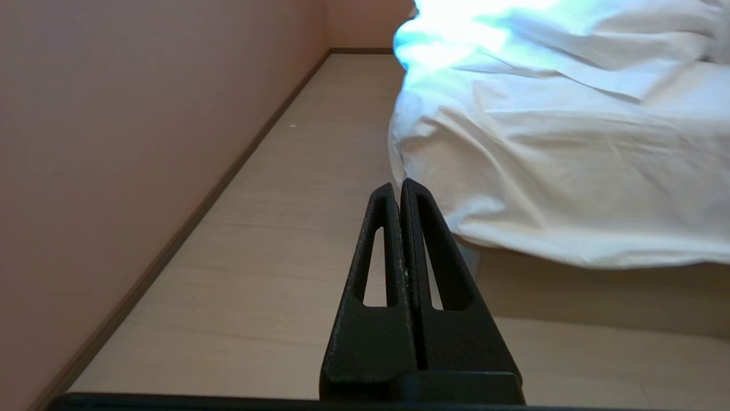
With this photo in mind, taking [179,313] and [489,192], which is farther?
[179,313]

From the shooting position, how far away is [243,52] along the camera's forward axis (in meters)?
1.44

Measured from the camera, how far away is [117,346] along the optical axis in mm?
877

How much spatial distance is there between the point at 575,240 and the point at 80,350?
1039 millimetres

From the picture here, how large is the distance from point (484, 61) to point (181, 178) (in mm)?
920

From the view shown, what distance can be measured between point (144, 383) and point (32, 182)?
1.563 ft

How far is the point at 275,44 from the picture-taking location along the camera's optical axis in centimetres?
170.0

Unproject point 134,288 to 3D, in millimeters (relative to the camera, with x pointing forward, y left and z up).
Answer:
(948, 598, -200)

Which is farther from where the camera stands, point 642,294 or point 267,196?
point 267,196

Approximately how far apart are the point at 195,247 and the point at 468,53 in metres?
0.91

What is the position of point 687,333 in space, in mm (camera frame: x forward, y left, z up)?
(816, -711, -272)

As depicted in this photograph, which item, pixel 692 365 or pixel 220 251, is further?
pixel 220 251

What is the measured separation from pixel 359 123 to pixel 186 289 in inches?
38.56

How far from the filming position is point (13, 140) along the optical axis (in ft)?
2.19

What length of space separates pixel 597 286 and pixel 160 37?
4.327ft

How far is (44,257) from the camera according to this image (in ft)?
2.40

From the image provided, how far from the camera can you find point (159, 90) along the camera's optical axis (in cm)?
102.2

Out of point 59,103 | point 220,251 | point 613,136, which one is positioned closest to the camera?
point 613,136

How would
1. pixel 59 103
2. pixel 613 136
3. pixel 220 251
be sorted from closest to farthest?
1. pixel 613 136
2. pixel 59 103
3. pixel 220 251

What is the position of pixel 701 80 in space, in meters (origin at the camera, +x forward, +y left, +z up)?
(0.548, -0.498, 0.194)

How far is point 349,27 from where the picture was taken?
7.948 ft

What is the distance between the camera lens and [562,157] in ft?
1.89

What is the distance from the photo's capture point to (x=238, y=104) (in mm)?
1413
